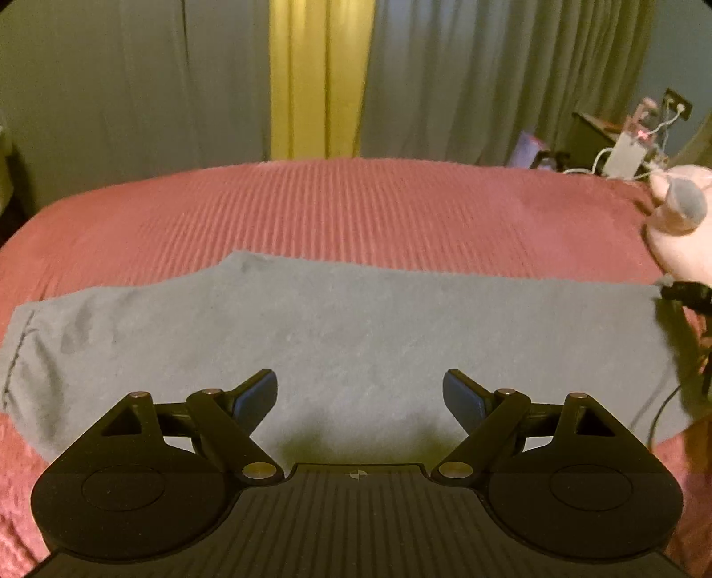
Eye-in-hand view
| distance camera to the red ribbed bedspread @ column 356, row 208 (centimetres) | 47.3 |
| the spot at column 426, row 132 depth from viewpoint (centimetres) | 118.1 |
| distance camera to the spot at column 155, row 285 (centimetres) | 32.5 |
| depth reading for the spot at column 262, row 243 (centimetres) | 41.1 |
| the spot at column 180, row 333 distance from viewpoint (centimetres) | 29.6 |
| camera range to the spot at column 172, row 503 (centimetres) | 4.6 |
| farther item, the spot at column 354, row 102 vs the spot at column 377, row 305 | spot at column 354, row 102 |
